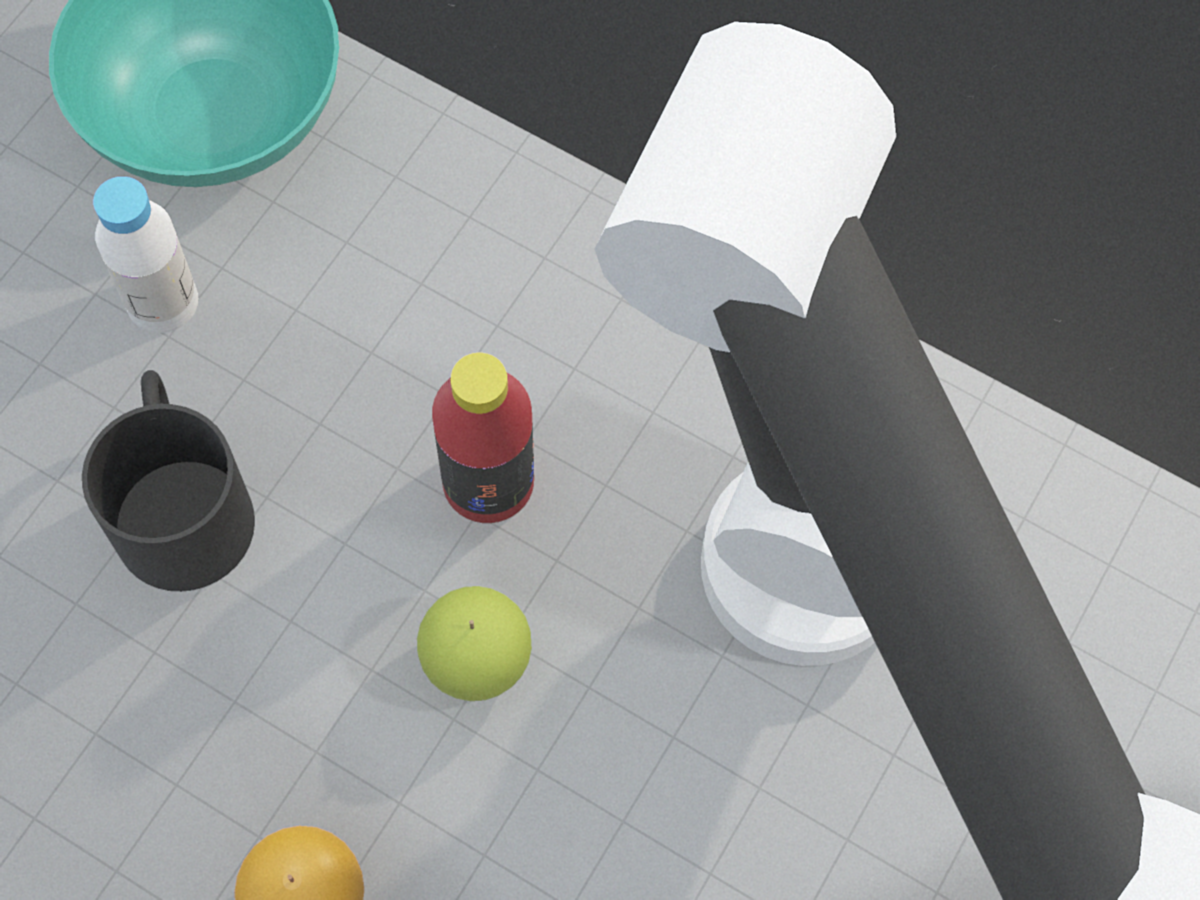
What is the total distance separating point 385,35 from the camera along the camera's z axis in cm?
225.5

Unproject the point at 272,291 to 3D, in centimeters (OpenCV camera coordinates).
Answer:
(-20.6, -10.0, 120.3)

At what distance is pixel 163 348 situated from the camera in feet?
3.891

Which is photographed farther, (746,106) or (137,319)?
(137,319)

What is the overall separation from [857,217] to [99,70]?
2.093ft

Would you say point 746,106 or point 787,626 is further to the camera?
point 787,626

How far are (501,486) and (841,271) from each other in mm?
378

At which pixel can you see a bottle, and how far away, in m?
(484, 440), 1.043 m

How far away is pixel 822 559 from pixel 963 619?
21.8 centimetres

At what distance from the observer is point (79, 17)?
121.6cm

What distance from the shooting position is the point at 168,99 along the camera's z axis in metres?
1.251

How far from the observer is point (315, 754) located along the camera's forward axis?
108.9 cm

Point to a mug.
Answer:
(169, 493)

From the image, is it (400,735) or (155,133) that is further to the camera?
(155,133)

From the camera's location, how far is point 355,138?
1247mm

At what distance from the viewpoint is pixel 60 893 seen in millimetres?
1056

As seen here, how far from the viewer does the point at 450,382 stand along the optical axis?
3.453 feet

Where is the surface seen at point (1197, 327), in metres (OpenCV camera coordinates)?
(0.663, -0.136, 2.126)

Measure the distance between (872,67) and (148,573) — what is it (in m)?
1.389
